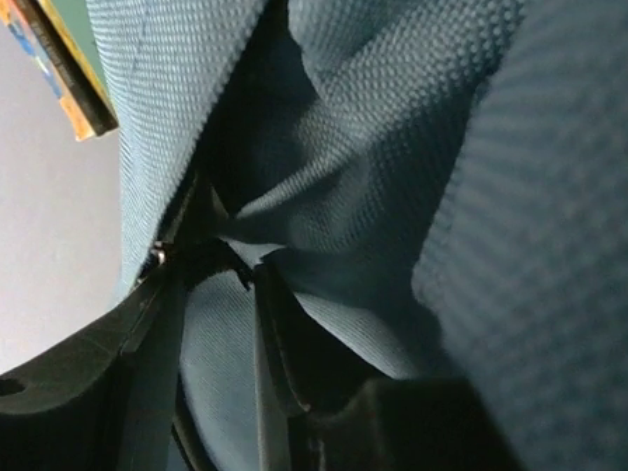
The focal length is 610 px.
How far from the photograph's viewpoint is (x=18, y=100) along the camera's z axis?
76.1 centimetres

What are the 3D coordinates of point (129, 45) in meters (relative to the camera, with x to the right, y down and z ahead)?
(-0.039, -0.040, 0.122)

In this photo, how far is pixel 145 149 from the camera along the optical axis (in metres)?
0.134

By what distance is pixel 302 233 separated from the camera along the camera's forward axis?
0.410ft

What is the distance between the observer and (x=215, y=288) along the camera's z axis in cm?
15.4

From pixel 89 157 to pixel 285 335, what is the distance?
0.764 meters

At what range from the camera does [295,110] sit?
10.8 centimetres

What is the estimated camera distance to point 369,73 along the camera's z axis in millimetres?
90

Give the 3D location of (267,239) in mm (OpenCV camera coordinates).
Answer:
(-11, 1, 133)

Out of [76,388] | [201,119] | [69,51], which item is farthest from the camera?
[69,51]

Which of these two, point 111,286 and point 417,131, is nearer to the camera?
point 417,131

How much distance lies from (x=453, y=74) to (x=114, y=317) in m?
0.065

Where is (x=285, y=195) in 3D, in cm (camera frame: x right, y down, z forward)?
(-0.6, -0.8, 11.9)

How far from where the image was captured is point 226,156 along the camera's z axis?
4.94 inches

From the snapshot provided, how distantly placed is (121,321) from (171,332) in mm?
28

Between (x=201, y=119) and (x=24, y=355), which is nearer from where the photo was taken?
(x=201, y=119)

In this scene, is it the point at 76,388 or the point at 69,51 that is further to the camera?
the point at 69,51

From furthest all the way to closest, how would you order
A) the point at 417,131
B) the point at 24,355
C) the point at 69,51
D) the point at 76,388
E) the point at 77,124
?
the point at 24,355 > the point at 77,124 > the point at 69,51 > the point at 417,131 > the point at 76,388

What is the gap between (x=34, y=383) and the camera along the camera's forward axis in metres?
0.069

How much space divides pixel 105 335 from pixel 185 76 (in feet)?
0.165

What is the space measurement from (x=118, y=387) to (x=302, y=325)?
0.033 meters

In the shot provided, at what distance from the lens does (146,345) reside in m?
0.093
